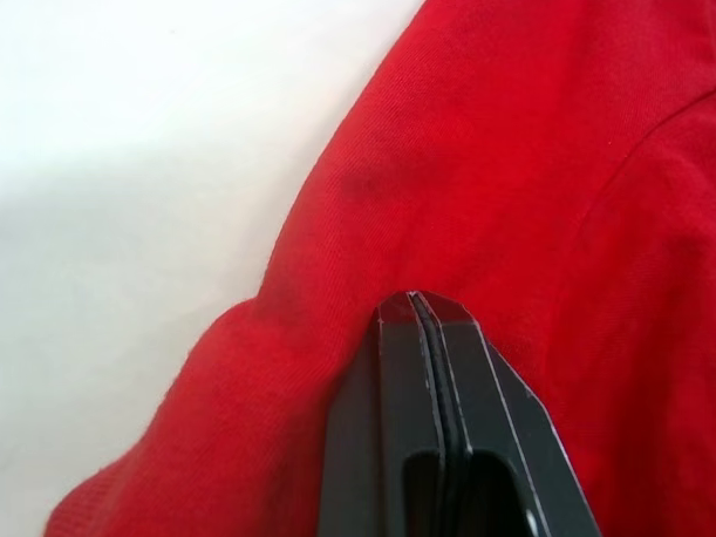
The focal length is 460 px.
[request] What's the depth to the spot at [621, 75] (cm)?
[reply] about 11.1 cm
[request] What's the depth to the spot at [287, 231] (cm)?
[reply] about 8.6 cm
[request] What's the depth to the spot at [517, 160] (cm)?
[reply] about 10.4 cm
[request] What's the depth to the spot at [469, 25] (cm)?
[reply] about 10.6 cm
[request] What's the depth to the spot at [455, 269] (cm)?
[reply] about 9.7 cm
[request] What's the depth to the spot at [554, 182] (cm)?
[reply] about 10.4 cm
